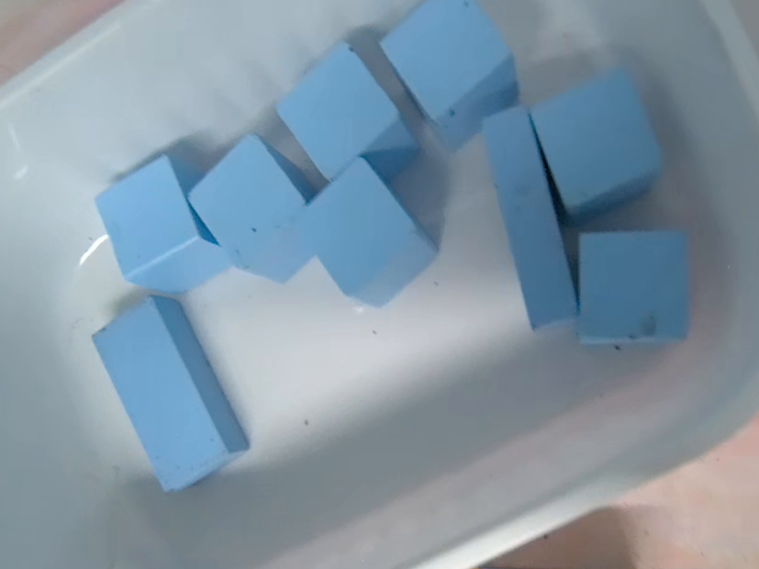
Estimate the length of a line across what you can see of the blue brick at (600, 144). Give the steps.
Actual size ≈ 3.1 cm
Endpoints: (547, 165), (650, 125)
Size in pixels = √((650 - 547)² + (165 - 125)²) = 110 px
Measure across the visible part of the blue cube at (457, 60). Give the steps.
Actual size ≈ 3.2 cm
Endpoints: (411, 96), (498, 31)
Size in pixels = √((498 - 411)² + (96 - 31)²) = 109 px
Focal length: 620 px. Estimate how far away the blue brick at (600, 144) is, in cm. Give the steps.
Depth = focal length · actual size / size in pixels = 620 · 3.1 / 110 = 17.5 cm
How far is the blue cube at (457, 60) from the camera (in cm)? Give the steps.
Depth = focal length · actual size / size in pixels = 620 · 3.2 / 109 = 18.2 cm
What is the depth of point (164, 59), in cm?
18.7
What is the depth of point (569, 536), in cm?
21.0
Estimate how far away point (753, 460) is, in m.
0.20
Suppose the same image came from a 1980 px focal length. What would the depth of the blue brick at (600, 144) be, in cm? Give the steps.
Depth = focal length · actual size / size in pixels = 1980 · 3.1 / 110 = 55.8 cm
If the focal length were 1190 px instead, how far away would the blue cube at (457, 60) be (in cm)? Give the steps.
Depth = focal length · actual size / size in pixels = 1190 · 3.2 / 109 = 34.9 cm
